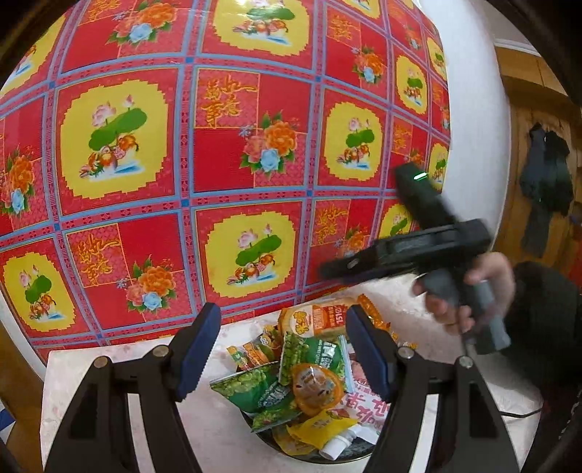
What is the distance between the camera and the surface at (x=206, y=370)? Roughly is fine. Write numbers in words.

twenty centimetres

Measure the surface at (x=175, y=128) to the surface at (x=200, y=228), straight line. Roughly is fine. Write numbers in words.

eleven centimetres

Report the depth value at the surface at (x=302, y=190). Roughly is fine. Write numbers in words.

twenty-six centimetres

